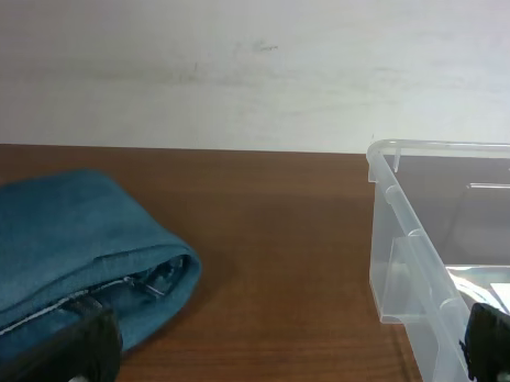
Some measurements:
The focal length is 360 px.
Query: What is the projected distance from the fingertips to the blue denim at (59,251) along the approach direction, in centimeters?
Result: 16.9 centimeters
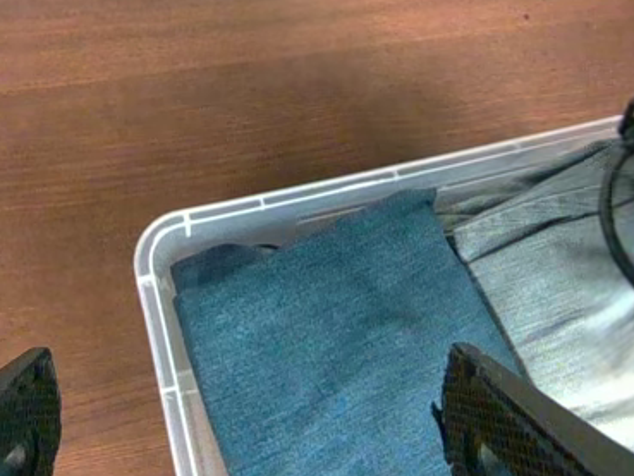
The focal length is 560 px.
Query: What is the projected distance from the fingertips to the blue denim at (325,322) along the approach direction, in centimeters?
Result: 17.3 centimeters
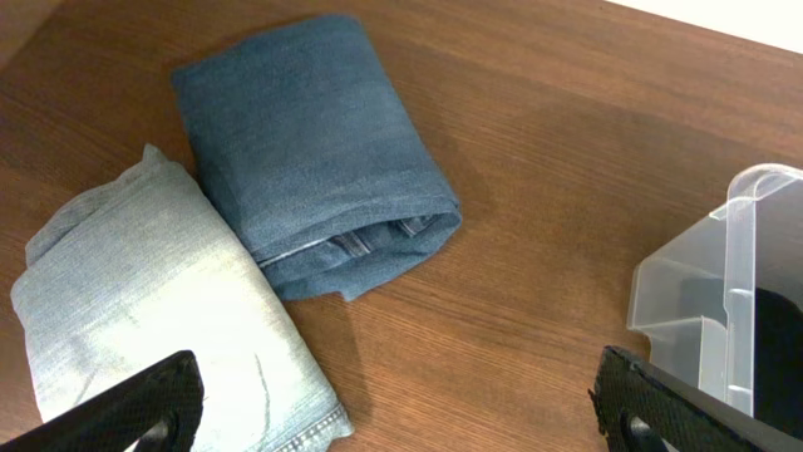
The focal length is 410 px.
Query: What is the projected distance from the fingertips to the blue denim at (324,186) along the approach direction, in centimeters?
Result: 22.5 centimeters
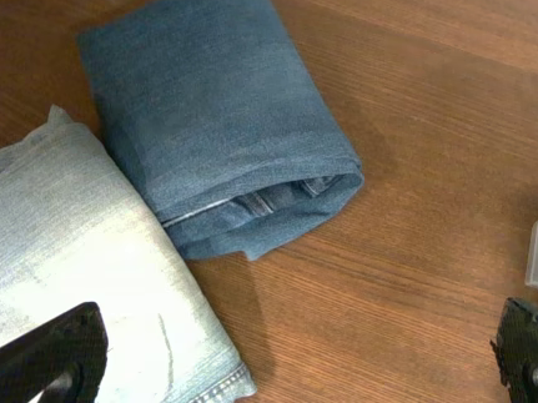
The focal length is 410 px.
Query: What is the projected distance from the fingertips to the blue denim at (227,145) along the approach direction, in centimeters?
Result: 22.5 centimeters
